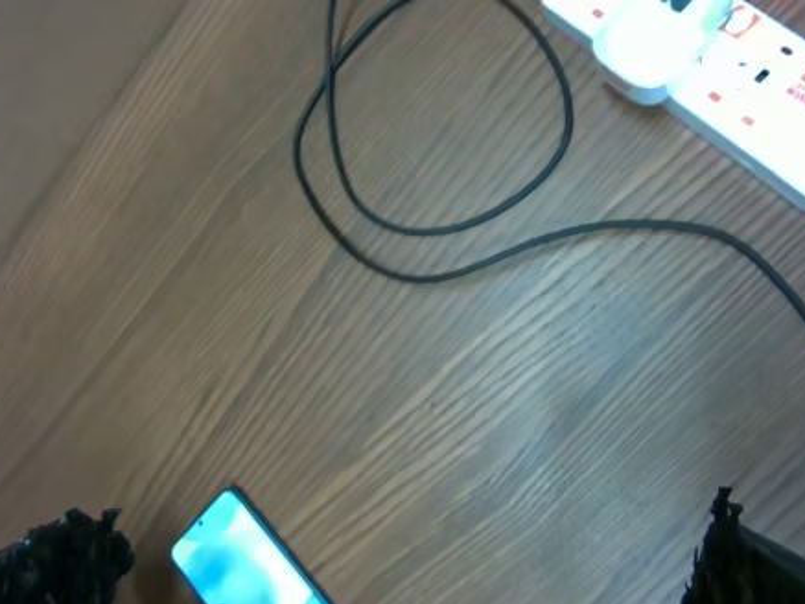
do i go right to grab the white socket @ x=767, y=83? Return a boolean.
true
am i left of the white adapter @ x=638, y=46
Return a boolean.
true
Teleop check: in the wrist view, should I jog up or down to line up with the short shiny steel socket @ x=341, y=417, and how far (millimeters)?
This image doesn't seem to have a short shiny steel socket in it.
